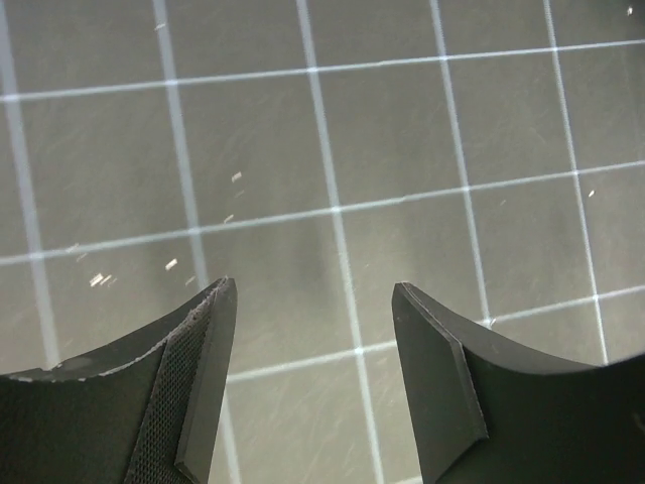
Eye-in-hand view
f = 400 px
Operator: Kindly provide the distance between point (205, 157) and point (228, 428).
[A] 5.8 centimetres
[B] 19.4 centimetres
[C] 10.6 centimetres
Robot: [B] 19.4 centimetres
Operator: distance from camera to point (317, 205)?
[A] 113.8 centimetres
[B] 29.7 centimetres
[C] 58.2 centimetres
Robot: [B] 29.7 centimetres
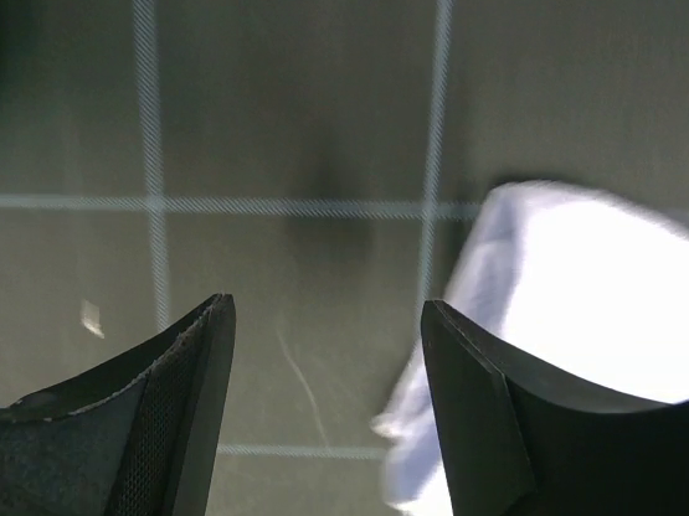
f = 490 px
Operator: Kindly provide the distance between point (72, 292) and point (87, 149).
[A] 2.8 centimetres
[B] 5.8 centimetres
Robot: [B] 5.8 centimetres
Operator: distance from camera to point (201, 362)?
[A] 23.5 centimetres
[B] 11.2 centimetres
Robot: [B] 11.2 centimetres
